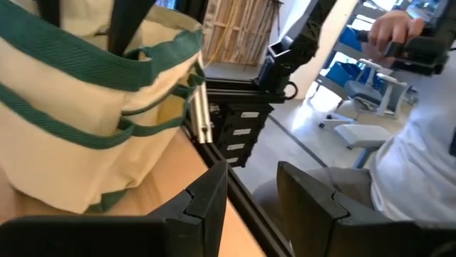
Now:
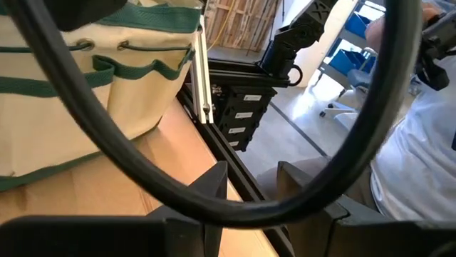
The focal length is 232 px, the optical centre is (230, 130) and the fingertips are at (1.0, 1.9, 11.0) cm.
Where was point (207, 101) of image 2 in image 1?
[205, 121]
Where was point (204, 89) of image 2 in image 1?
[202, 111]
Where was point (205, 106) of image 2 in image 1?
[203, 126]
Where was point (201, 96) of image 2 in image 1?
[199, 118]
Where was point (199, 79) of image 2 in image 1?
[198, 101]
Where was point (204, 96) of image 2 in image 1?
[202, 117]
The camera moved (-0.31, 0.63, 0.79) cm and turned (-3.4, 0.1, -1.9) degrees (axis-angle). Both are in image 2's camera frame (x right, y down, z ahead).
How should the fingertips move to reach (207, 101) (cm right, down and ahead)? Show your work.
Same point in image 1: (205, 121)
Lens distortion: small
With the camera's turn undone = (205, 121) rotated by (3.4, -0.1, 1.9) degrees = (205, 106)
Shift in y = 106 - 101 = 5 px, too small to triangulate
Estimated depth ≈ 32.0 cm
Right of the camera = (x - centre x) × depth / focal length = (207 - 230) × 32.0 / 232 = -3.2 cm
Down from the camera = (y - centre y) × depth / focal length = (101 - 130) × 32.0 / 232 = -4.0 cm
Offset = (right, down, depth) - fingertips = (-3.2, -4.0, 32.0) - (1.0, 1.9, 11.0) = (-4.2, -5.9, 21.0) cm
If I closed now, would that point be between the fingertips? no
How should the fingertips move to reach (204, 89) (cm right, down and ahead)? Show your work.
Same point in image 1: (202, 111)
Lens distortion: small
With the camera's turn undone = (202, 111) rotated by (3.4, -0.1, 1.9) degrees = (202, 96)
Shift in y = 96 - 89 = 7 px, too small to triangulate
Estimated depth ≈ 31.9 cm
Right of the camera = (x - centre x) × depth / focal length = (204 - 230) × 31.9 / 232 = -3.6 cm
Down from the camera = (y - centre y) × depth / focal length = (89 - 130) × 31.9 / 232 = -5.6 cm
Offset = (right, down, depth) - fingertips = (-3.6, -5.6, 31.9) - (1.0, 1.9, 11.0) = (-4.6, -7.5, 20.9) cm
If I closed now, would that point be between the fingertips? no
